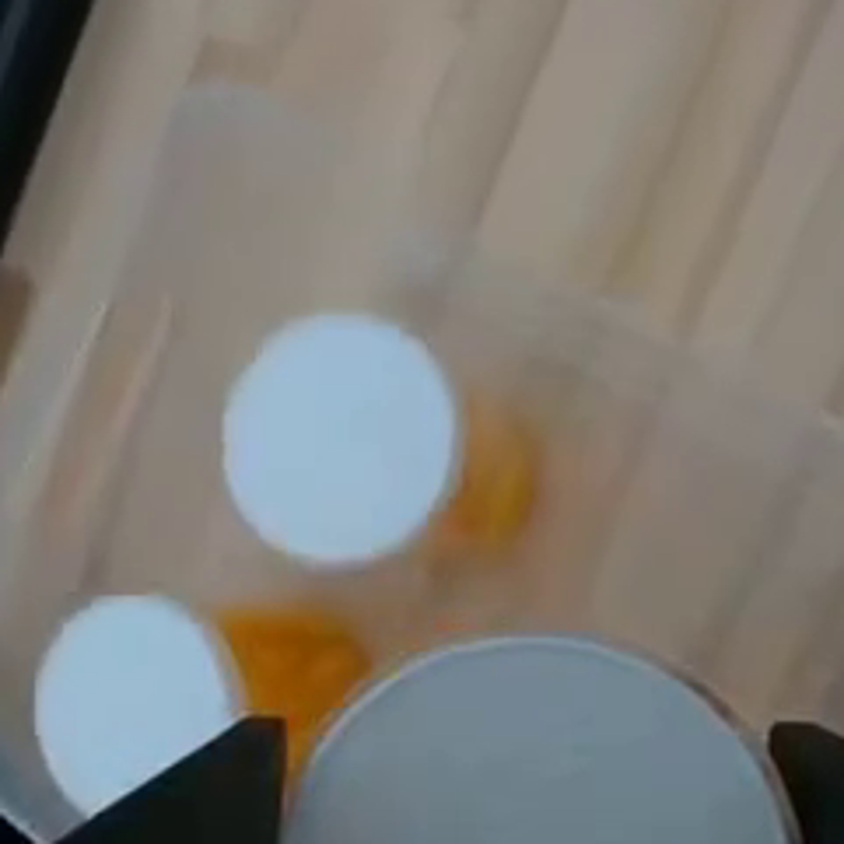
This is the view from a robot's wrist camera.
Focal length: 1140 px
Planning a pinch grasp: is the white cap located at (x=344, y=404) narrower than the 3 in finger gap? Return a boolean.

true

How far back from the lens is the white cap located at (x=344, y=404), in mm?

193

